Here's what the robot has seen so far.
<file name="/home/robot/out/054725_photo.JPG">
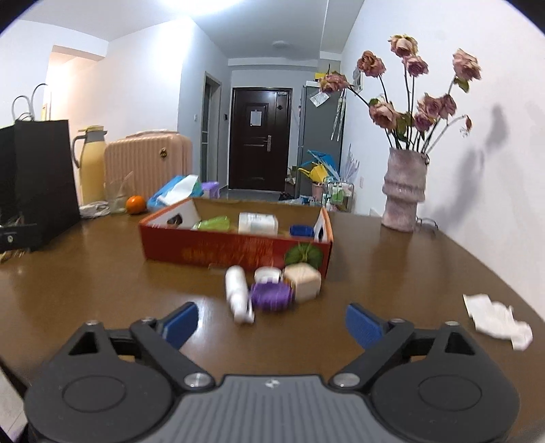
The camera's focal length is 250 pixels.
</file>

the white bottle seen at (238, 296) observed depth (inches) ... 12.1
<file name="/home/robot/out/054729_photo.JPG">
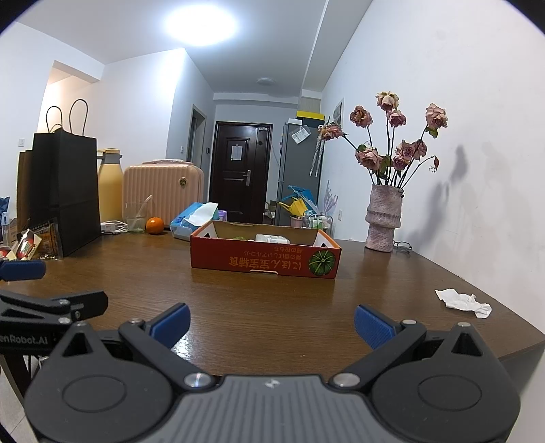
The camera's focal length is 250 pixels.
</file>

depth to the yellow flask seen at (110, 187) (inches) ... 32.7
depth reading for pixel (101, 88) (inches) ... 97.2
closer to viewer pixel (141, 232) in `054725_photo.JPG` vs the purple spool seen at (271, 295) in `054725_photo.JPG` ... purple spool seen at (271, 295) in `054725_photo.JPG`
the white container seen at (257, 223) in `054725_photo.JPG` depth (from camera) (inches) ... 20.8
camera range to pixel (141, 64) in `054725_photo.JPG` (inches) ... 90.2
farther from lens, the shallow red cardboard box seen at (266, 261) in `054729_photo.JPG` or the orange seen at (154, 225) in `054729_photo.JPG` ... orange
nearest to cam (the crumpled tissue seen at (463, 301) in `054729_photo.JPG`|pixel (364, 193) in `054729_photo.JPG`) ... crumpled tissue seen at (463, 301) in `054729_photo.JPG`
